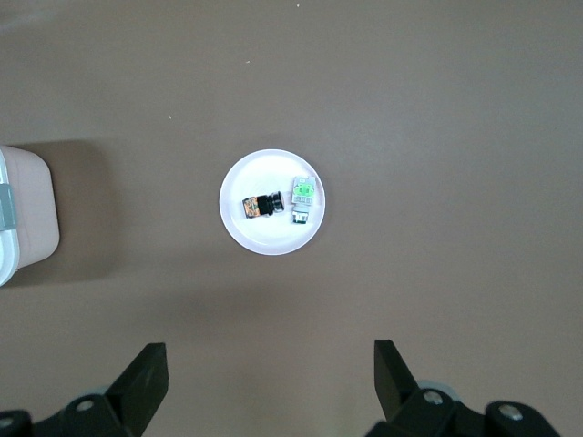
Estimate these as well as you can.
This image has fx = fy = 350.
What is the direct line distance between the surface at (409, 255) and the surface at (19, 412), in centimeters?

roughly 60.5 centimeters

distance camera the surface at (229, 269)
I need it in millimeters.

I'd say 643 millimeters.

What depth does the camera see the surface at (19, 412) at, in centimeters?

10.1 centimeters.

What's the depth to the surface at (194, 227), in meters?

0.638 meters from the camera.

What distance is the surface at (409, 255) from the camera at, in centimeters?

It's roughly 63.3 centimeters from the lens.

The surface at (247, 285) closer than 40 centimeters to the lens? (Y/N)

N

